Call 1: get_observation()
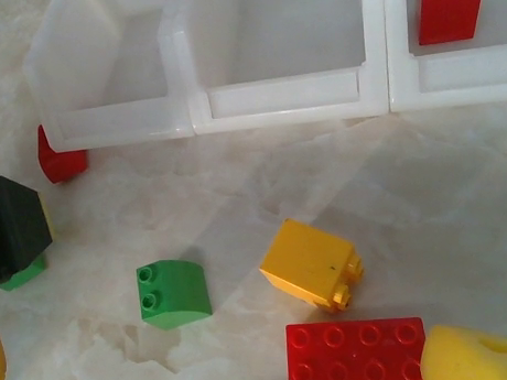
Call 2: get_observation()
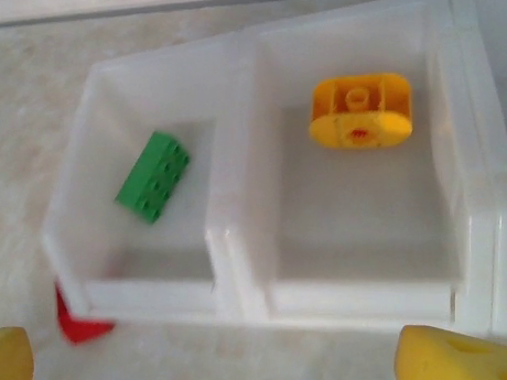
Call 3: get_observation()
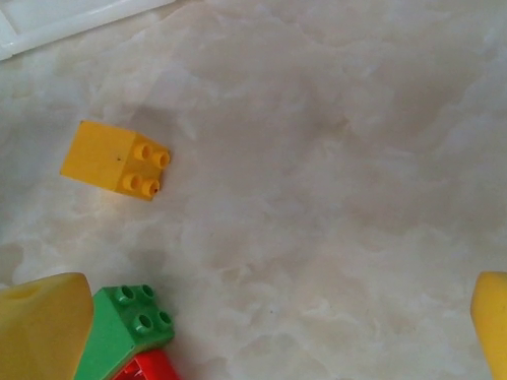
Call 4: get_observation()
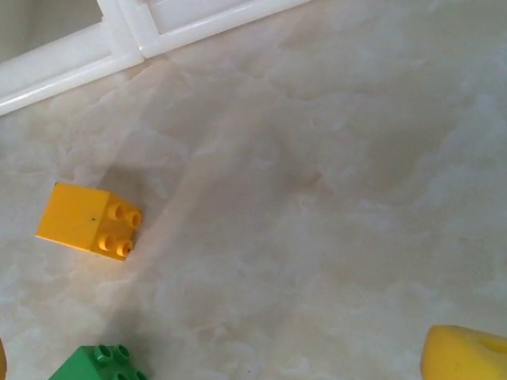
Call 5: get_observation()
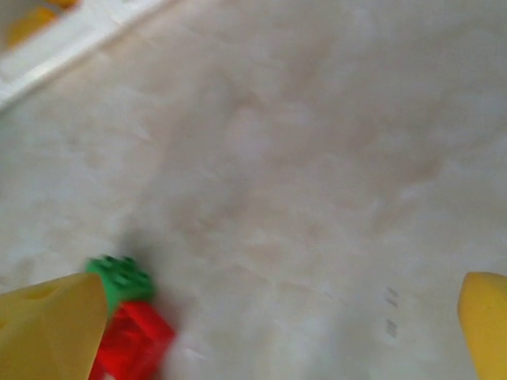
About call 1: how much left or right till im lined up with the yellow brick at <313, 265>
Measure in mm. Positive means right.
50
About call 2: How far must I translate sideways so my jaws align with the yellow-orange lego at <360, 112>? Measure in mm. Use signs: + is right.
93
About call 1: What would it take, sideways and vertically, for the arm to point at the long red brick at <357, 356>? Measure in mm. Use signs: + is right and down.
66, 84
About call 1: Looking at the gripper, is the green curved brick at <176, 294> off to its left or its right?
left
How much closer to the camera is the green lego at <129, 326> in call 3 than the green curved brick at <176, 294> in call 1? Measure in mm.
69
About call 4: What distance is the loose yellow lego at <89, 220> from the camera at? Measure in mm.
221
